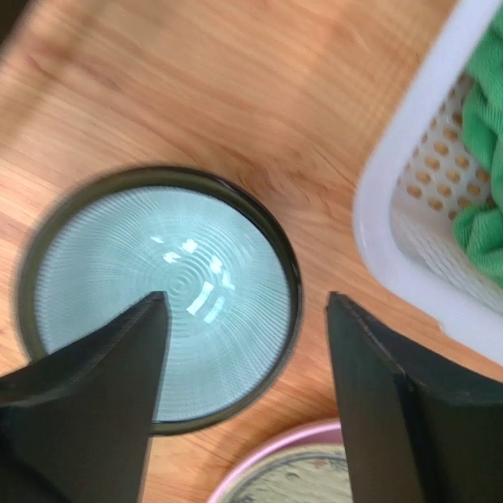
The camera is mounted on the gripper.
- the bowl at column 121, row 272 approach depth from the fingertips: 4.7 centimetres
- lateral correction for the bowl at column 121, row 272: left
